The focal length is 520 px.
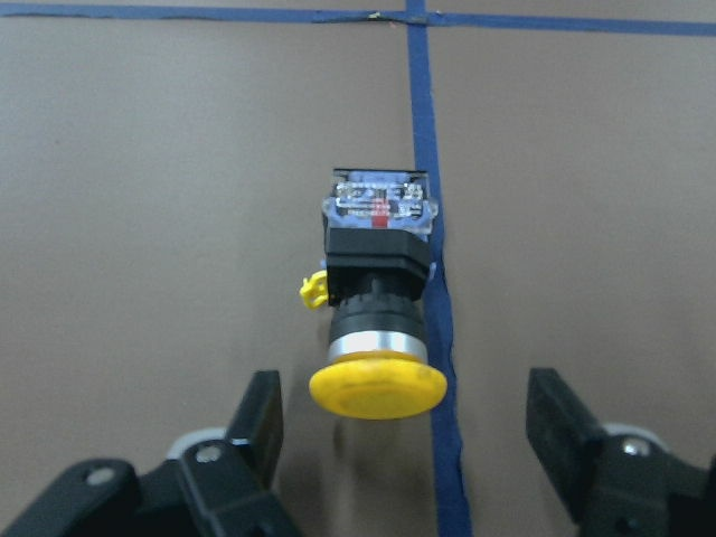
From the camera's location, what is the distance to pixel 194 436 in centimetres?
15.6

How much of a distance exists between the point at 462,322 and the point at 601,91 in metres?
0.14

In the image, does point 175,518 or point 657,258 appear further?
point 657,258

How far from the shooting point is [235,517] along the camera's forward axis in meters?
0.08

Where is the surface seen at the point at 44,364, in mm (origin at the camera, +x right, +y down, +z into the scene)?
(-104, 31, 168)

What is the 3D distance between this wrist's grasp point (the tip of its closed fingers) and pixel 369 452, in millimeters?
21

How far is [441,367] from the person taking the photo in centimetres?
17.4

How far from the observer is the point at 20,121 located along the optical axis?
0.21 m

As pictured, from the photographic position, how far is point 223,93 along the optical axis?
0.741 feet

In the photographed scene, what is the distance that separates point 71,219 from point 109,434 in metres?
0.08

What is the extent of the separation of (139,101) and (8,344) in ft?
0.36

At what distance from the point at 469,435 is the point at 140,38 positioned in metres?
0.22

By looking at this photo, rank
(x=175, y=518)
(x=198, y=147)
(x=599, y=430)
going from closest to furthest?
(x=175, y=518) → (x=599, y=430) → (x=198, y=147)

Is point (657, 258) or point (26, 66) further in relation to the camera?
point (26, 66)

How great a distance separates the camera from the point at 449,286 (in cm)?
18.7

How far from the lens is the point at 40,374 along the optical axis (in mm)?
166

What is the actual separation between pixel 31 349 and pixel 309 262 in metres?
0.10

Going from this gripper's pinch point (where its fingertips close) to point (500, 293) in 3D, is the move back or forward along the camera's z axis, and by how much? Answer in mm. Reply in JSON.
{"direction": "forward", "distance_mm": 28}

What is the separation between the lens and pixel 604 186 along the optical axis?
21.2 cm

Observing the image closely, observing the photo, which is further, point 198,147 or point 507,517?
point 198,147

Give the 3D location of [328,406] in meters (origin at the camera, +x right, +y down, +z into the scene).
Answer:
(-0.011, 0.039, 0.148)

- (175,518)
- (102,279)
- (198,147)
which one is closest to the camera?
(175,518)

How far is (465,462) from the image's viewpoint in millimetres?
160

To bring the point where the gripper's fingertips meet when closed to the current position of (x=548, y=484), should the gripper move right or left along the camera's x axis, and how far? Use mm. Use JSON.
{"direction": "right", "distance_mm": 43}

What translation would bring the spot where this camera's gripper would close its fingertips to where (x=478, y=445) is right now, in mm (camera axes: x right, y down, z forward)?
(23, 17, 3)

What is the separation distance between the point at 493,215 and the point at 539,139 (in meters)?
0.05

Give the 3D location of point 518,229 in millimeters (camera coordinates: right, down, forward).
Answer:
(58, -14, 200)
